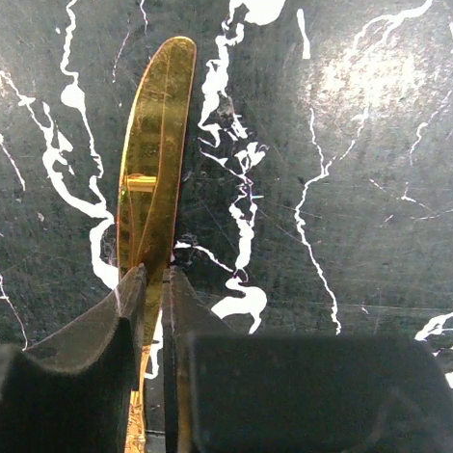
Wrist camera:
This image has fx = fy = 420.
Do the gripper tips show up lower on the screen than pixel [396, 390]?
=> No.
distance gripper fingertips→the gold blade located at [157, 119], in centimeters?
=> My estimate: 5.7 centimeters.
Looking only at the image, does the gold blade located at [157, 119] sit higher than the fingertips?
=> Yes.
